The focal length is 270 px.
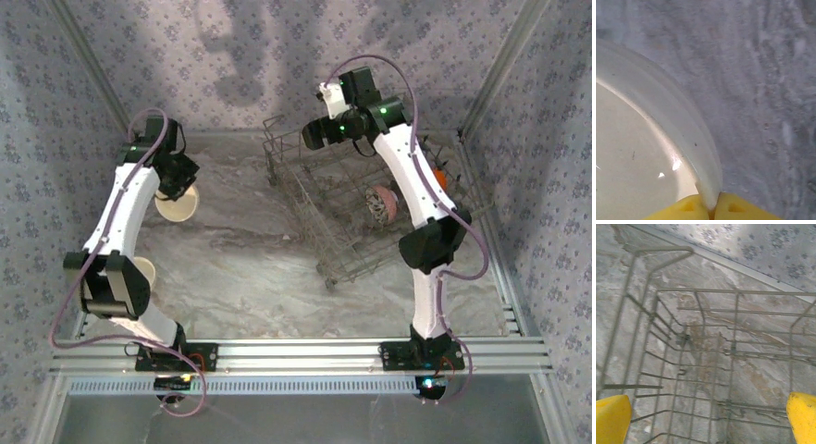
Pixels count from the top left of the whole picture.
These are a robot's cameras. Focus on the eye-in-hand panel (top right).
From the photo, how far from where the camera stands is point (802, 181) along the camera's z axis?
36.8cm

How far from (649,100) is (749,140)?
26.5cm

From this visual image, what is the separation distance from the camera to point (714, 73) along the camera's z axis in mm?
301

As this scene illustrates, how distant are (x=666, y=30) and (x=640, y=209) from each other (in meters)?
0.192

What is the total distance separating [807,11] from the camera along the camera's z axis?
329 millimetres

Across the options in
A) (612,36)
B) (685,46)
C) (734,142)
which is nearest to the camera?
(612,36)

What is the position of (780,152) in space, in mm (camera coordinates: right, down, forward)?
(96, 55, 348)

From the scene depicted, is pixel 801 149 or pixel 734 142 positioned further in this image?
pixel 801 149

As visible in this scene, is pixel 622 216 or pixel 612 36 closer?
pixel 622 216

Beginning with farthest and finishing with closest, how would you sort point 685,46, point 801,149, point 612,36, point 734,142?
point 801,149, point 734,142, point 685,46, point 612,36

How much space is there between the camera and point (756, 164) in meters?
0.338

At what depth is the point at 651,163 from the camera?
13.6 centimetres

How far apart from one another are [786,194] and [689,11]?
26.3 cm

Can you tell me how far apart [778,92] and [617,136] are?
0.243 meters

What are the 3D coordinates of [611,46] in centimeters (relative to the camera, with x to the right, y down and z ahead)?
(-3.1, -2.1, 8.9)

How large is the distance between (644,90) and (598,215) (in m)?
0.091

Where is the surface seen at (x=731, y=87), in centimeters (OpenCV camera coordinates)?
(2.9, -2.5, 31.0)

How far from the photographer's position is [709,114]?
1.004 feet

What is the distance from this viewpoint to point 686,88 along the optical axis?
29.2 cm

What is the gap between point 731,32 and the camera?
0.300 metres

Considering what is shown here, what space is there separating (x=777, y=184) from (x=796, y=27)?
7.98 inches

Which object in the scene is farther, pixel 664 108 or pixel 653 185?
pixel 653 185

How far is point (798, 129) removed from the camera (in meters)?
0.352
